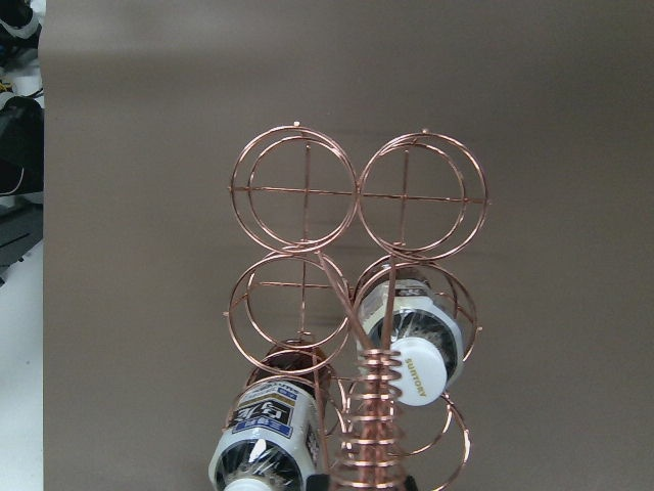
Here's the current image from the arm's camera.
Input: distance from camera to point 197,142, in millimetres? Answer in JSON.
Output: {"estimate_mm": 501}
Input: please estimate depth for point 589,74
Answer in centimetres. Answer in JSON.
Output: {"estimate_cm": 48.3}
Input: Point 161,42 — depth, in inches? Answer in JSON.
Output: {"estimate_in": 19.6}
